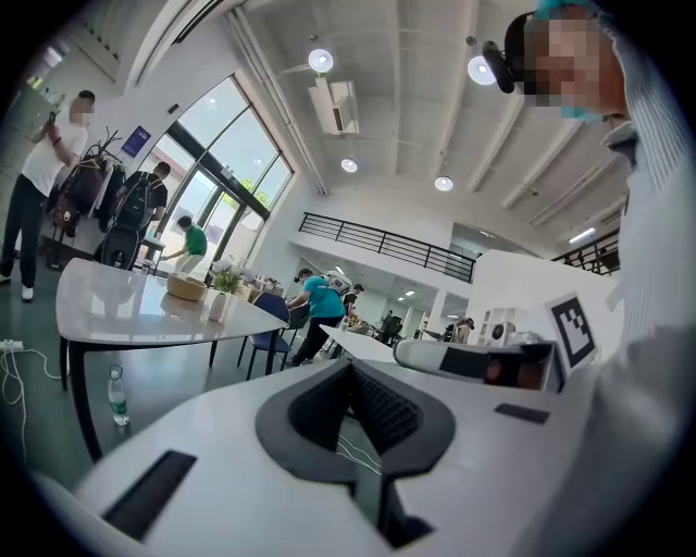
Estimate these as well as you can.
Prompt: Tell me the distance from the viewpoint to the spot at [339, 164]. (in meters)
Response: 5.717 m

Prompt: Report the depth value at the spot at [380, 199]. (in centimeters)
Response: 553.9 cm

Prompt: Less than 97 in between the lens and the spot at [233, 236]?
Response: no

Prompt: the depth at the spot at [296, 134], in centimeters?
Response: 365.5 cm

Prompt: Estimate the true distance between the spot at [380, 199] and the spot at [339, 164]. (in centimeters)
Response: 220.4 cm

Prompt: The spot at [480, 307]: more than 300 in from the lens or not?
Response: no

